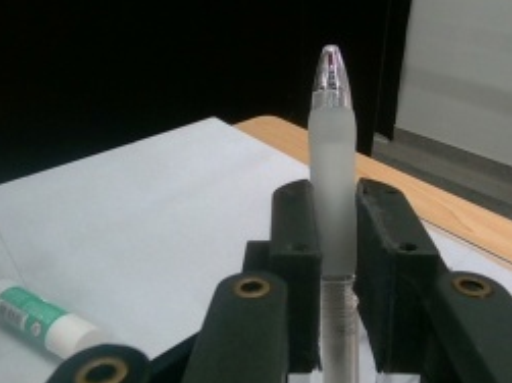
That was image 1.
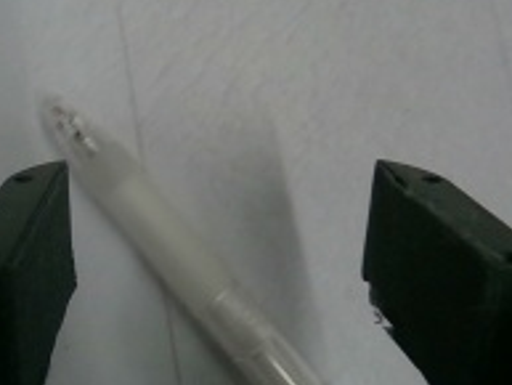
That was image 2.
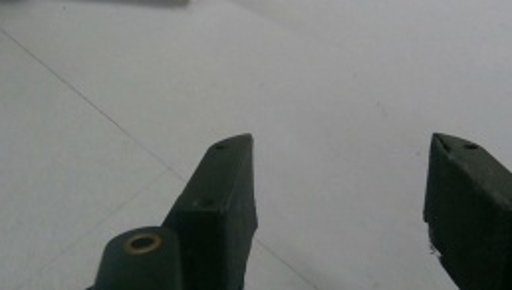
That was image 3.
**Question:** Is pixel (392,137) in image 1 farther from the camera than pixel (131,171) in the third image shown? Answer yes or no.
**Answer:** yes

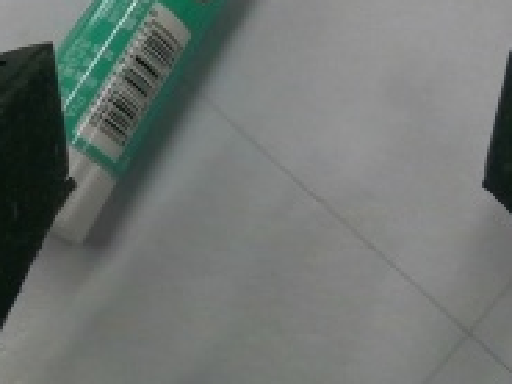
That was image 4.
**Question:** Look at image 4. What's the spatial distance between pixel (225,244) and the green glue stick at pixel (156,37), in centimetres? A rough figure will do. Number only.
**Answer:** 5

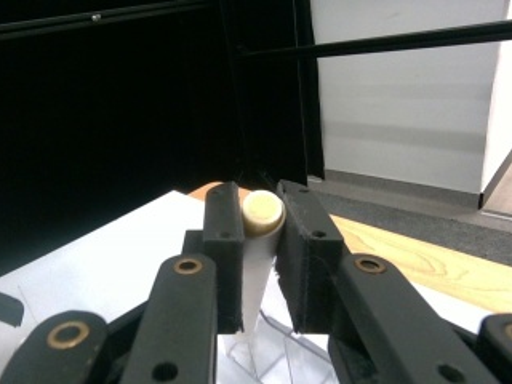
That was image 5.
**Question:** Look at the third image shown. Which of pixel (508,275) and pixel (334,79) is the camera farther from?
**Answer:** pixel (334,79)

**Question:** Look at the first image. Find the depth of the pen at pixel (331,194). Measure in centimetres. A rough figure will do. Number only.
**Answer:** 9

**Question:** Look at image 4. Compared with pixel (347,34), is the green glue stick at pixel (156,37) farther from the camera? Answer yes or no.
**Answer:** no

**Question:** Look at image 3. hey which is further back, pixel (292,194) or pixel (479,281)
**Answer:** pixel (292,194)

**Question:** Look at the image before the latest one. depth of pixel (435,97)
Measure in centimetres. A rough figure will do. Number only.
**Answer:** 13

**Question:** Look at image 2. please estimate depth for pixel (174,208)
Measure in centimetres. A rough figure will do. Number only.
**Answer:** 13

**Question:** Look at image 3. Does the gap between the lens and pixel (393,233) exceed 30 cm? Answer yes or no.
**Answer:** no

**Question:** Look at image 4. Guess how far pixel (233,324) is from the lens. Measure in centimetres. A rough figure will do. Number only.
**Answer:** 12

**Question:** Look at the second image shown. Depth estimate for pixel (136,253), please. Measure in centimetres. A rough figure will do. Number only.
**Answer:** 13

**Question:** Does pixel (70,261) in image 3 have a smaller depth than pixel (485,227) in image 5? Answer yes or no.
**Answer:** yes

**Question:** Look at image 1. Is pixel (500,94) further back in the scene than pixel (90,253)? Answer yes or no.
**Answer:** yes

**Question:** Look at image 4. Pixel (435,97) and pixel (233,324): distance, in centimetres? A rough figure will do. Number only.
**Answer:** 7

